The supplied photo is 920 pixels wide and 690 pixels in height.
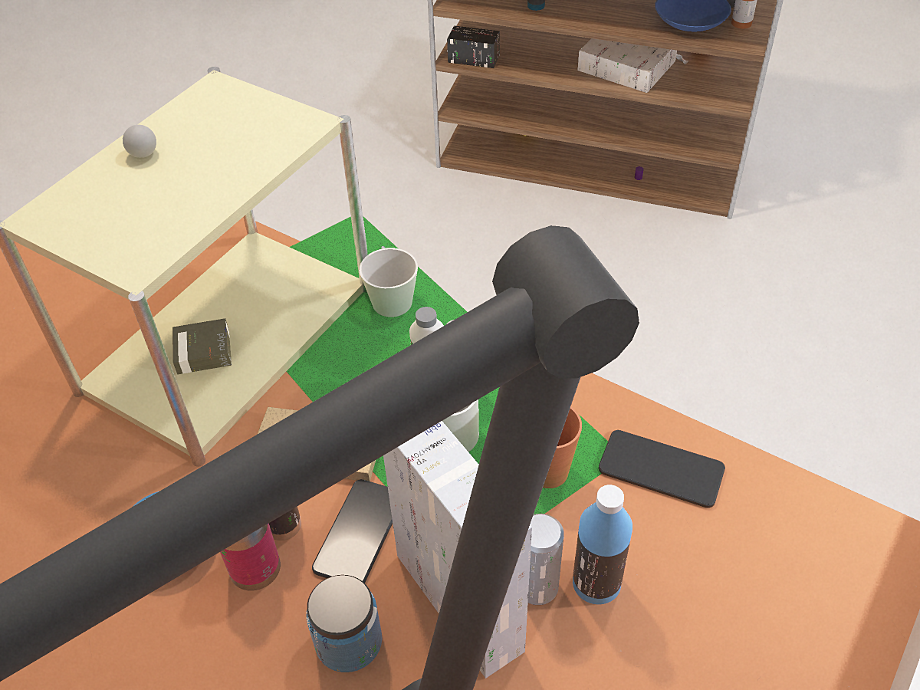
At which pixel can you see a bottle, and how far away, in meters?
(602, 547), 1.128 meters

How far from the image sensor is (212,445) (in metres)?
1.402

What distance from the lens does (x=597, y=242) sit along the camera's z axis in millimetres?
2600

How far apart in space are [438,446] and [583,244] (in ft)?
1.509

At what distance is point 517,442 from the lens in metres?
0.690

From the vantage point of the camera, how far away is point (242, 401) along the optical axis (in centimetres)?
143.6

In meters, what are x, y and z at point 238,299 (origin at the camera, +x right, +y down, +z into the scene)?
(-0.353, -0.072, 1.575)

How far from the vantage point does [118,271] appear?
3.840 ft

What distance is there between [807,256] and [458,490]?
5.964ft

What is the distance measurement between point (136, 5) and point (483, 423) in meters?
2.697

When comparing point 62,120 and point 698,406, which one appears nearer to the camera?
point 698,406

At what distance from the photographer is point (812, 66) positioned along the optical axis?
122.91 inches

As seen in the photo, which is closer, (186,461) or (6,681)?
(6,681)

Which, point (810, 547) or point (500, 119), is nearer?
point (810, 547)

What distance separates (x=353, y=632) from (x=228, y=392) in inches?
18.64

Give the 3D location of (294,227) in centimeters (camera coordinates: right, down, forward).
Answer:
(-44.7, -31.7, 267.0)

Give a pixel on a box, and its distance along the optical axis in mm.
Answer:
(201, 346), 1471 mm

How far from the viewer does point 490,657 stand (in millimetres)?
1133

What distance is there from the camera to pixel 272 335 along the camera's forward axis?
1521 millimetres
